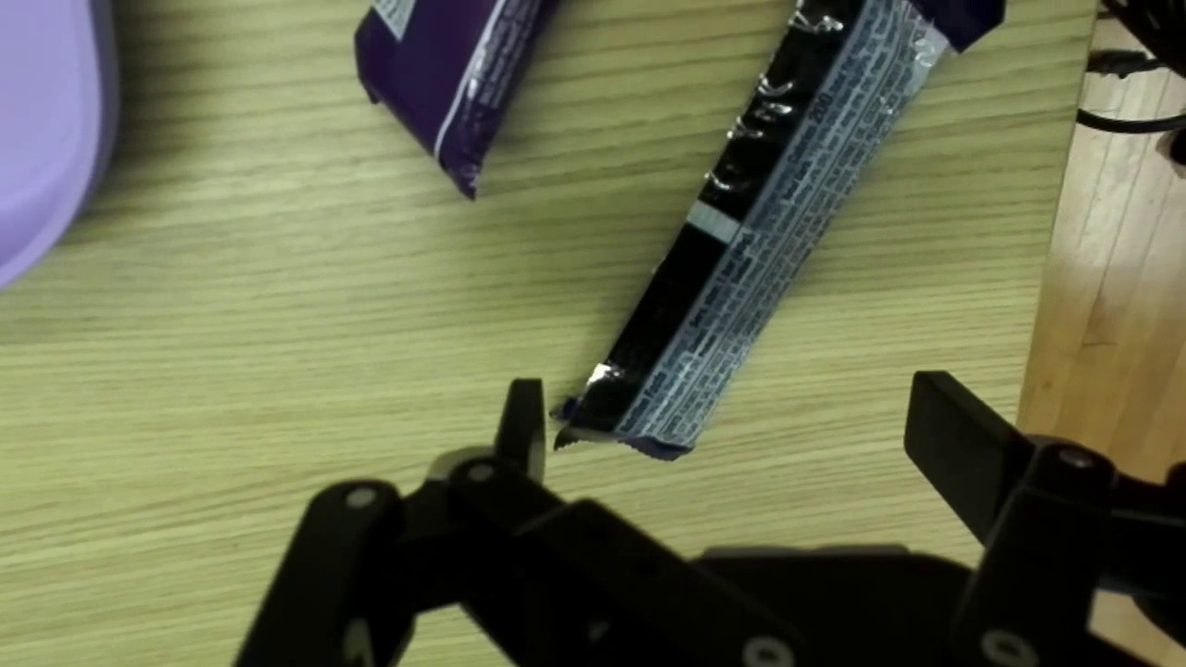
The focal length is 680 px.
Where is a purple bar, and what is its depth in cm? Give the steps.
Location: (454, 83)
Edge pixels: (357, 31), (510, 98)
Size in the image = sqrt((510 - 357)^2 + (98 - 31)^2) = 167 px
Actual size: about 4.1 cm
Distance = focal length * actual size / size in the image = 680 * 4.1 / 167 = 16.7 cm
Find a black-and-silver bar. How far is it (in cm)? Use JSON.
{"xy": [768, 226], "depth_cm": 19.3}
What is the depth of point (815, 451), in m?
0.235
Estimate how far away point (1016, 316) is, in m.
0.219
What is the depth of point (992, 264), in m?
0.211
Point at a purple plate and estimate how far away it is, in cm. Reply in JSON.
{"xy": [41, 130], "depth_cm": 17.1}
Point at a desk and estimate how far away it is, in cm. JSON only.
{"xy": [278, 371], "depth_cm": 20.7}
